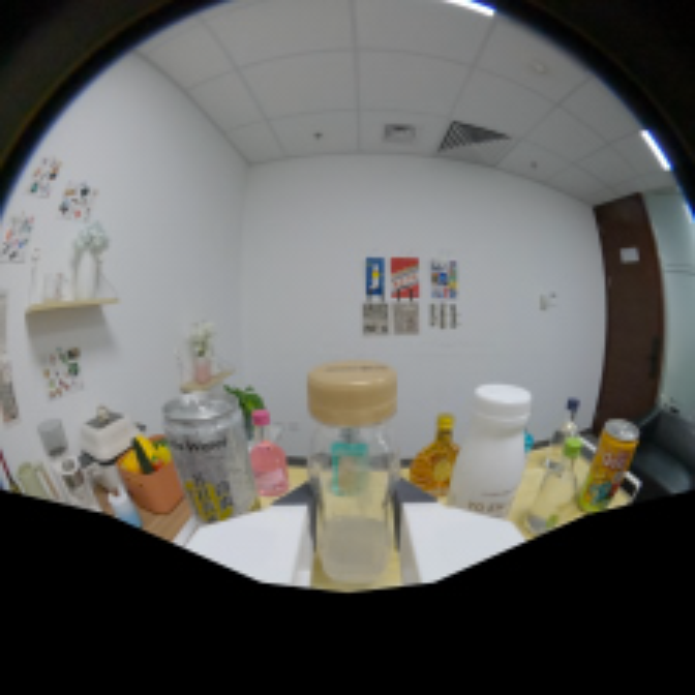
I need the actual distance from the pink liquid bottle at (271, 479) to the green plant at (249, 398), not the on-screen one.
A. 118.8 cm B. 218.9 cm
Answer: A. 118.8 cm
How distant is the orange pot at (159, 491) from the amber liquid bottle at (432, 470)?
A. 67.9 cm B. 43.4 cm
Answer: A. 67.9 cm
